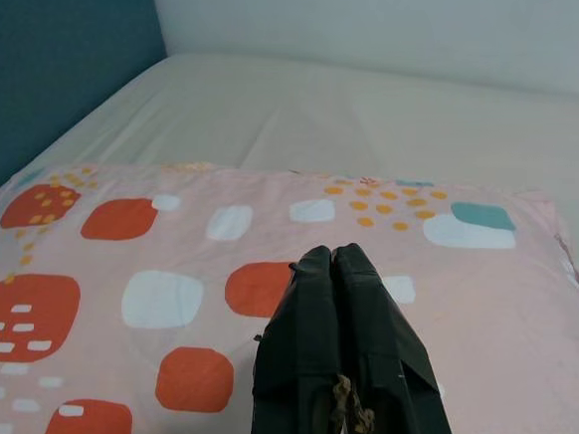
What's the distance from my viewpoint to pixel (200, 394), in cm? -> 24.1cm
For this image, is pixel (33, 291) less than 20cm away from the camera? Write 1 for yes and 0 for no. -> 0
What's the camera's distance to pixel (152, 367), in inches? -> 9.9in
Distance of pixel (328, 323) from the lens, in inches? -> 2.8in
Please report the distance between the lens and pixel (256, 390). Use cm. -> 6.8cm
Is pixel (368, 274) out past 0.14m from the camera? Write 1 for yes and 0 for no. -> 0
